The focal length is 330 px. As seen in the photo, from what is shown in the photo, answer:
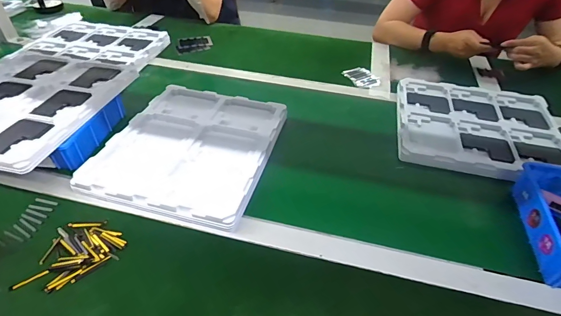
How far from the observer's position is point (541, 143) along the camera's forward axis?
2.410ft

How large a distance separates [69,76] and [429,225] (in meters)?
0.966

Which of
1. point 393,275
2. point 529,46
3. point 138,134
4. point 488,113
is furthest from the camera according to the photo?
point 529,46

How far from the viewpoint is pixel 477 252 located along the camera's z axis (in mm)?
902

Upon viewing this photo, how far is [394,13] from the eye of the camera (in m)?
1.090

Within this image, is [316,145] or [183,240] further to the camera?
[316,145]

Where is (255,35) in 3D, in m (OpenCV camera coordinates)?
(-0.076, -0.376, 1.019)

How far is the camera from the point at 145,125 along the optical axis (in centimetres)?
65.2

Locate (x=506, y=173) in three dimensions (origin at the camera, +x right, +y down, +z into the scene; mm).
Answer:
(442, 30, 647)

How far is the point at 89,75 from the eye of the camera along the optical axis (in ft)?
2.248

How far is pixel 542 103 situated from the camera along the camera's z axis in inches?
32.89

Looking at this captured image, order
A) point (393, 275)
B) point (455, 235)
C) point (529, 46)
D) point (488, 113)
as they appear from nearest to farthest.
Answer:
point (393, 275)
point (488, 113)
point (455, 235)
point (529, 46)

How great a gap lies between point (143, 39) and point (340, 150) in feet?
2.159

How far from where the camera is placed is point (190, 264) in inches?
18.56

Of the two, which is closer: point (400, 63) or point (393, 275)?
point (393, 275)

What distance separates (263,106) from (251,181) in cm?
23.7

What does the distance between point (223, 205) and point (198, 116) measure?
24.5 centimetres

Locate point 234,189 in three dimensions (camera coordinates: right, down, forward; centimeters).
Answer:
(-7.4, 5.0, 54.0)

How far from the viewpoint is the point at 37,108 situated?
0.602 meters

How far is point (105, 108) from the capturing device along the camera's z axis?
0.648 meters

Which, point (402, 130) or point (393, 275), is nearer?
point (393, 275)

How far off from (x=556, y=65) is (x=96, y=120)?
52.59 inches

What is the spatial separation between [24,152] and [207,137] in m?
0.283
